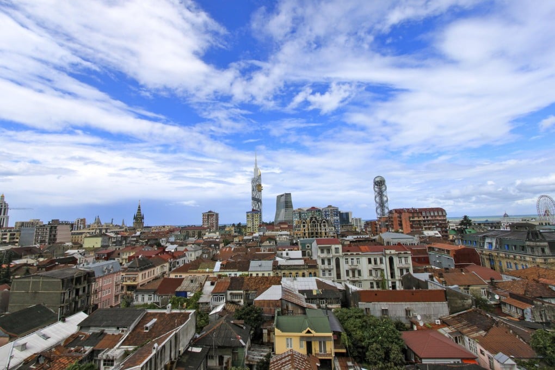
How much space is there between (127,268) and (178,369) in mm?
39942

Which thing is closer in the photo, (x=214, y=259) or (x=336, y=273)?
(x=336, y=273)

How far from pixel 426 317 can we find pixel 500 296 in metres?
11.2

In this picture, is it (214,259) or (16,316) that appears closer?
(16,316)

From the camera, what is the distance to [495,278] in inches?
1674

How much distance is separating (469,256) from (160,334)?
2332 inches

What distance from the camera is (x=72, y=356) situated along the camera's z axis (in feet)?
70.7

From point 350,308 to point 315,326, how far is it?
8.03 metres

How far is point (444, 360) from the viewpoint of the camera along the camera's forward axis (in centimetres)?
2233

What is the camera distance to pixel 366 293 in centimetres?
3381

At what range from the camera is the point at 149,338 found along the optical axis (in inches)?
878

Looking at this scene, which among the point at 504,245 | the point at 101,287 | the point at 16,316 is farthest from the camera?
the point at 504,245

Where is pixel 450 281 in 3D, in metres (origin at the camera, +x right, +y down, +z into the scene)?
(24.48, 13.69, 39.72)

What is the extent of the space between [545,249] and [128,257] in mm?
89575

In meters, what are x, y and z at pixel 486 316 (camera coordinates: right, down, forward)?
(20.98, 13.26, 28.17)

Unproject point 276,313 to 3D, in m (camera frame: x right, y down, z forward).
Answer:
(-0.14, 13.37, 29.12)

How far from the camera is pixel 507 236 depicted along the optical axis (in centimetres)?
5734

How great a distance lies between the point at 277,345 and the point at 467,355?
50.2 feet

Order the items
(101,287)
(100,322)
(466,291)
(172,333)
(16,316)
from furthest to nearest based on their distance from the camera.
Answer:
(101,287) → (466,291) → (16,316) → (100,322) → (172,333)

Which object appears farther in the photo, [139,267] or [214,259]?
[214,259]

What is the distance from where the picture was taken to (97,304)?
45.6m

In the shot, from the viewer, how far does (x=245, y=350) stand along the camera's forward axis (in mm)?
24328

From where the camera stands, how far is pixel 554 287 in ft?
115
